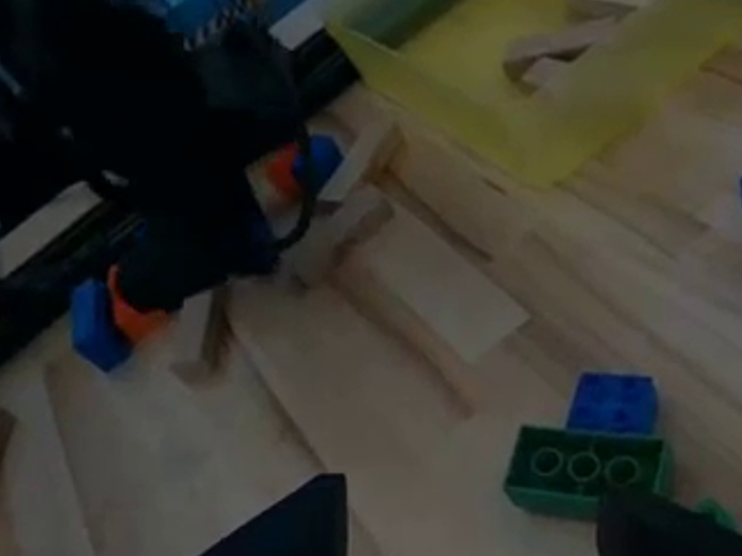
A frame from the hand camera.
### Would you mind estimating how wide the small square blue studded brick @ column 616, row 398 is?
My estimate is 3.7 centimetres.

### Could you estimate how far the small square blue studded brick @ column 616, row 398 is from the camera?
32.4 centimetres.

